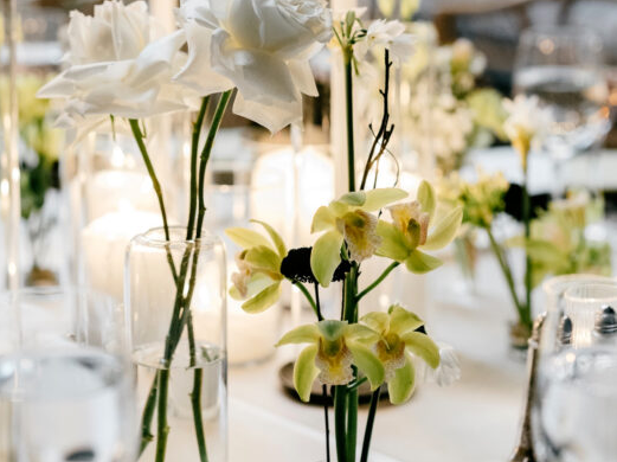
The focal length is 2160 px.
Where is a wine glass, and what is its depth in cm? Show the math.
Position in the image: (565, 87)
Opposite edges: (550, 29), (582, 151)
Apparent size = sqrt((582 - 550)^2 + (151 - 29)^2) = 126 px
True size ≈ 8.1 cm
Distance = focal length * true size / apparent size = 2160 * 8.1 / 126 = 138.9 cm
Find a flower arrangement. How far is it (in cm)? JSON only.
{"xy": [205, 75], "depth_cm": 101.4}
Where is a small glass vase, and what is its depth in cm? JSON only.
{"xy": [179, 360], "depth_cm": 106.3}
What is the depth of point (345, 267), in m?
1.03
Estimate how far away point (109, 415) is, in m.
0.85
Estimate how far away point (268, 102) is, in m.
0.99
